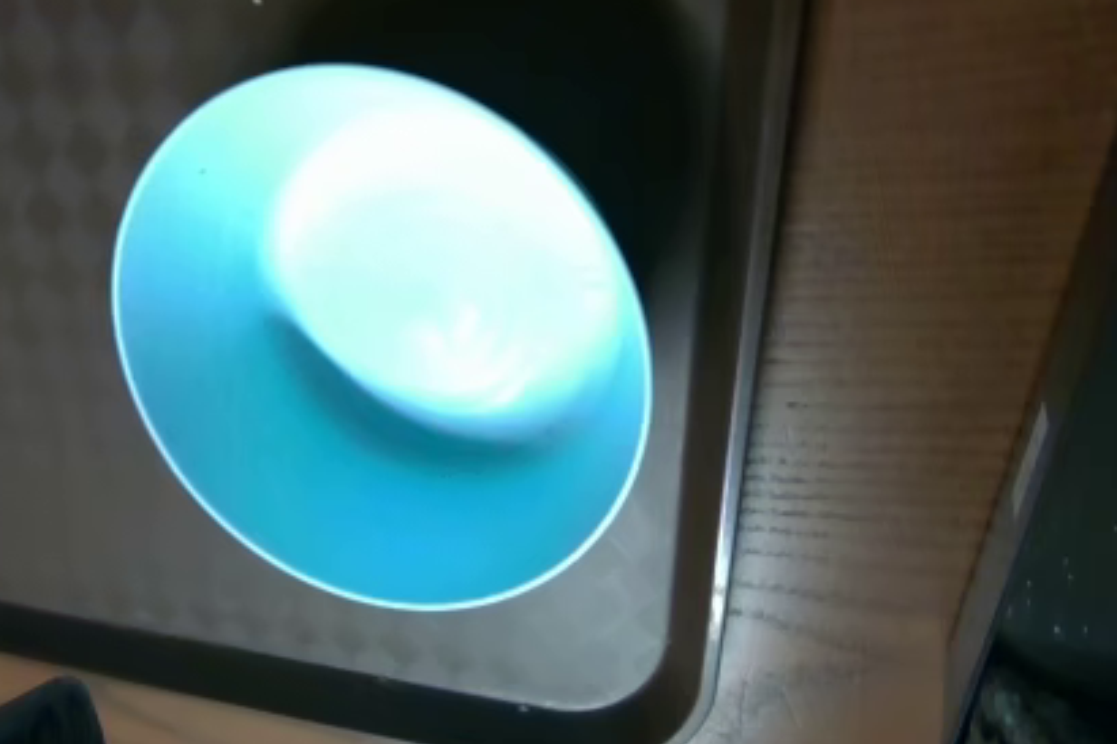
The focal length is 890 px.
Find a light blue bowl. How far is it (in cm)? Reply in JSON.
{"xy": [419, 517], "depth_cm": 22.6}
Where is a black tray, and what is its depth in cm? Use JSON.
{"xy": [44, 52], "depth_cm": 22.2}
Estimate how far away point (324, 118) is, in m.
0.194
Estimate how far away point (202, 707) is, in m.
0.323
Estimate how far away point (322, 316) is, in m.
0.230
